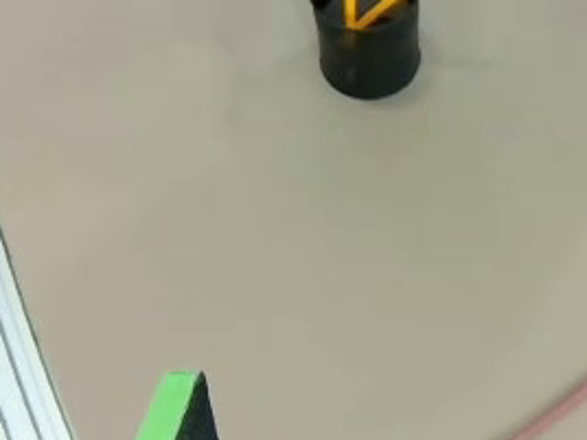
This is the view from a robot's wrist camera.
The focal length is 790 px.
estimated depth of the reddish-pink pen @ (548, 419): 0.508 metres
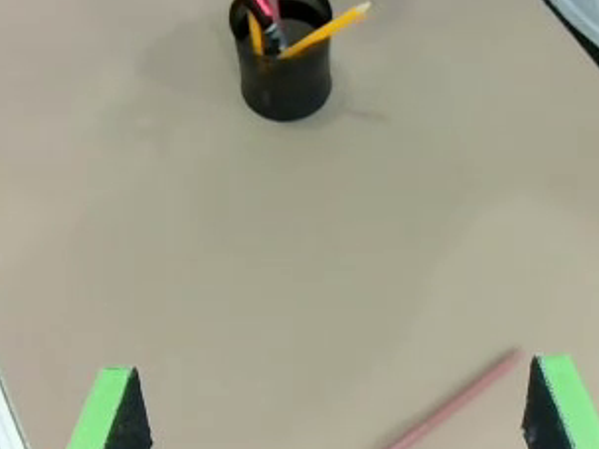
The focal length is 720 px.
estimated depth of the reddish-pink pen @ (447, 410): 0.523 metres
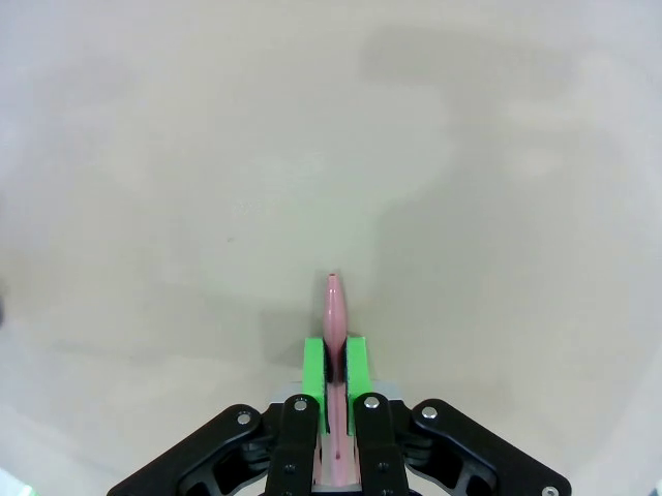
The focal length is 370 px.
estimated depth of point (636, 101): 0.109 metres
